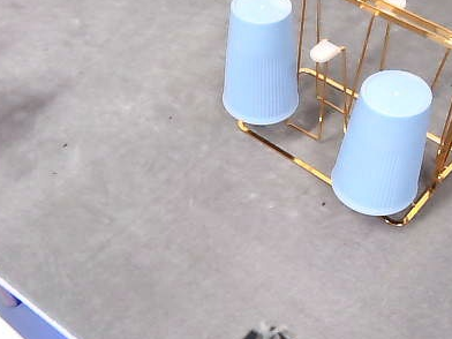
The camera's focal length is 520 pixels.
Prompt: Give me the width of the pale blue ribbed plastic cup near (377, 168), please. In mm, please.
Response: 66

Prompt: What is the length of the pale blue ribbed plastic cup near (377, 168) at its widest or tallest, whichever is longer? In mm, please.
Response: 125

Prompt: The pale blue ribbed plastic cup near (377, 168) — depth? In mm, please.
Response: 436

